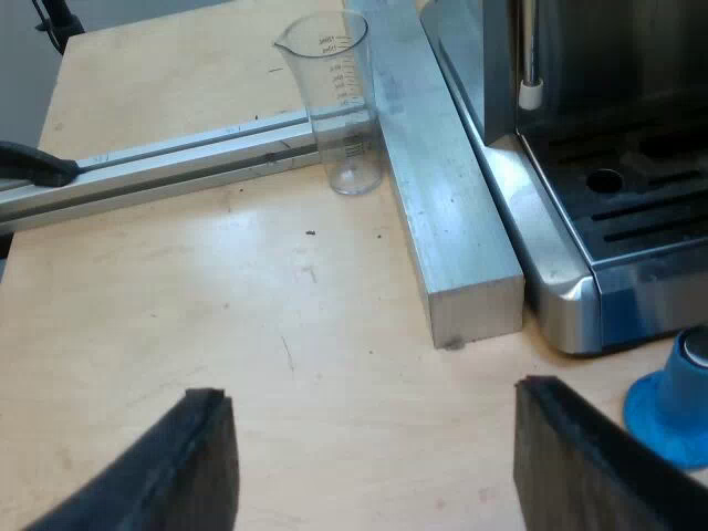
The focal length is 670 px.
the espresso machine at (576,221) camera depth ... 35.1cm
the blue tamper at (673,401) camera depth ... 29.8cm
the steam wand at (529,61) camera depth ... 36.2cm
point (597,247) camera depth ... 33.8cm
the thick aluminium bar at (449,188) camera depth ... 39.1cm
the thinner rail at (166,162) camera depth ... 48.8cm
